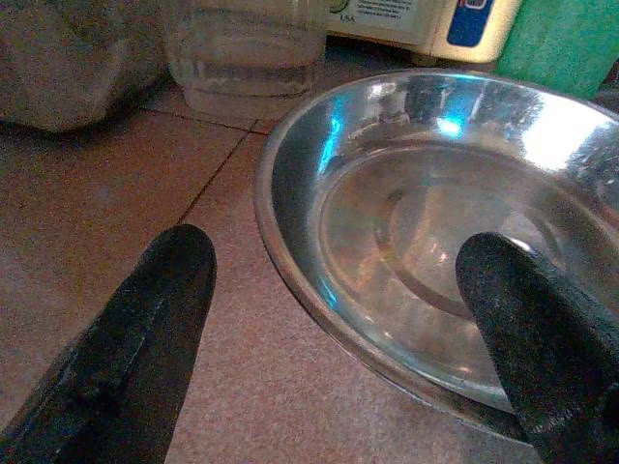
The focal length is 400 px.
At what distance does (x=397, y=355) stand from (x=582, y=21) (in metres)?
0.201

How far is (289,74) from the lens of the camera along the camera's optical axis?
212mm

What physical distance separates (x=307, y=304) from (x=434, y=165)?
0.123 metres

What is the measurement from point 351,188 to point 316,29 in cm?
11.1

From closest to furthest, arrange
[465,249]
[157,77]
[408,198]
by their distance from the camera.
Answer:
[465,249] < [408,198] < [157,77]

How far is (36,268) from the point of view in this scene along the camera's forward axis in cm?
13.5

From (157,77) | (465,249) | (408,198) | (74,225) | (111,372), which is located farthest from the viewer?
(157,77)

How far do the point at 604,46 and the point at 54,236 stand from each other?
0.277 meters

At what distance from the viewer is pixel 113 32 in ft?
0.552

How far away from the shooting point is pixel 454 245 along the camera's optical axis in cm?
15.4

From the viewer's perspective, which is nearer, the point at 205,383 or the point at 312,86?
the point at 205,383

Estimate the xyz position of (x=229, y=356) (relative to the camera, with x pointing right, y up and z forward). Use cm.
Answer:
(-2.5, -3.7, 11.6)

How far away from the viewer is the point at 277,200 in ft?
0.445

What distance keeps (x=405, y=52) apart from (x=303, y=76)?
7.9cm

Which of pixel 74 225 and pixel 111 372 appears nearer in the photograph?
pixel 111 372

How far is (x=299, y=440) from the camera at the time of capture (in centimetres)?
10.2

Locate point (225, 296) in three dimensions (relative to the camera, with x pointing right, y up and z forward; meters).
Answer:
(-0.030, -0.021, 0.130)

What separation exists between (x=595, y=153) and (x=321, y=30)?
15.9 centimetres

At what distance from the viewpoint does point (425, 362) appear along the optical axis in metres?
0.120

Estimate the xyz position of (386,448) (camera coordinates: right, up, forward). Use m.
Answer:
(0.019, -0.057, 0.102)

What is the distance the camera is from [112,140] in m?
0.186

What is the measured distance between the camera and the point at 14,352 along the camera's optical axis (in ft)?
0.376

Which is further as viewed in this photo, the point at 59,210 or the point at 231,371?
the point at 59,210
